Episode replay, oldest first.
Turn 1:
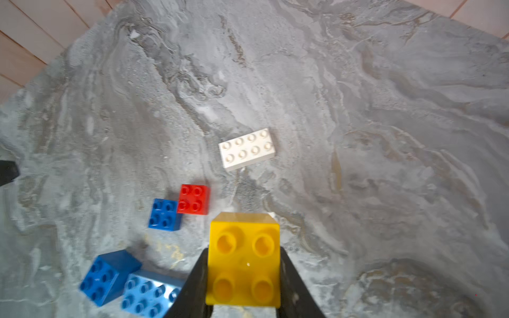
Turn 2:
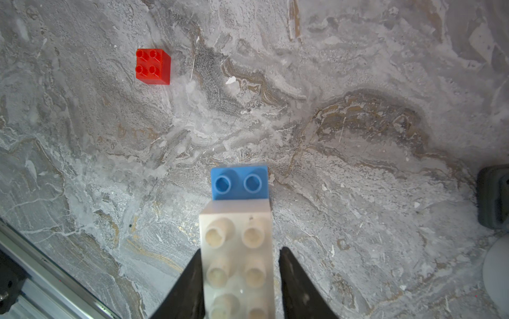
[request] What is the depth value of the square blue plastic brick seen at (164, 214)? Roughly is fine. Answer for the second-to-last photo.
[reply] Roughly 21 cm from the viewpoint.
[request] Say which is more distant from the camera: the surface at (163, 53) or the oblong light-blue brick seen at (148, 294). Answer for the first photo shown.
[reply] The surface at (163, 53), I'd say.
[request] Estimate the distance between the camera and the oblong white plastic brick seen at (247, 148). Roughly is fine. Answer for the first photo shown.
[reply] 22 cm or so.
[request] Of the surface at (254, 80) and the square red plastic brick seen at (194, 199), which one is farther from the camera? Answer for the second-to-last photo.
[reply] The surface at (254, 80) is farther.
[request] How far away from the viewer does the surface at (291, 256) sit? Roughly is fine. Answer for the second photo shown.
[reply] It's roughly 8 cm from the lens.
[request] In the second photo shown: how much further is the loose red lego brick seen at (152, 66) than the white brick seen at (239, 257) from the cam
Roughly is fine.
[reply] Just about 13 cm.
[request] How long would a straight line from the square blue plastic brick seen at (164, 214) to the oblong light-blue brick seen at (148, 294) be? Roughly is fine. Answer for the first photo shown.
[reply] Around 8 cm.
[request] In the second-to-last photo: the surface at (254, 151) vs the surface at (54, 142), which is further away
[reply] The surface at (54, 142), I'd say.
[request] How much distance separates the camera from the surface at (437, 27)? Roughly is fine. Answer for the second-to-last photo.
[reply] I'd say 26 cm.
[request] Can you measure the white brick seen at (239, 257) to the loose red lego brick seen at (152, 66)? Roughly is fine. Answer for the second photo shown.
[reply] 21 cm or so.
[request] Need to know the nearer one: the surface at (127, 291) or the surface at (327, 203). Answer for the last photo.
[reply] Going with the surface at (327, 203).
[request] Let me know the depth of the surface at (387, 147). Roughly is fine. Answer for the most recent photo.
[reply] About 19 cm from the camera.
